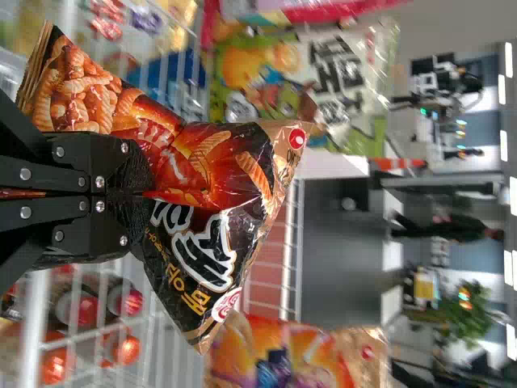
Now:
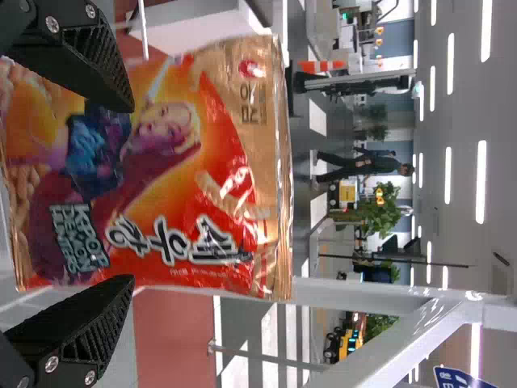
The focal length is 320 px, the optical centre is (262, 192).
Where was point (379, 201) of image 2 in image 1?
[463, 304]
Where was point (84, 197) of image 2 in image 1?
out of view
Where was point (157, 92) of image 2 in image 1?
[310, 357]
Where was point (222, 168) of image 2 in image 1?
out of view
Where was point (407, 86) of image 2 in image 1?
[492, 193]
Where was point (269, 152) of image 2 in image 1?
out of view
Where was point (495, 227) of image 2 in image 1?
out of view
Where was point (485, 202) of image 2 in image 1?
out of view
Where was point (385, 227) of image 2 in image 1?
[472, 335]
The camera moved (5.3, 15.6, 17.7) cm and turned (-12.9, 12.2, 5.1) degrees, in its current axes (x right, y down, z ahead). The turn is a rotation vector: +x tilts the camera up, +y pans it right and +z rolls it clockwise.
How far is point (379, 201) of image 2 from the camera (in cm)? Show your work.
Match in image 1: (463, 304)
Lens distortion: small
With the camera's turn undone = (463, 304) rotated by (12.9, -12.2, -5.1) degrees = (377, 208)
Disparity in y = 208 - 201 = 7 px, too small to triangulate
Depth ~ 679.4 cm
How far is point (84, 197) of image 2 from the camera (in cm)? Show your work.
Match in image 1: out of view, so can't triangulate
Depth ~ 20.2 cm
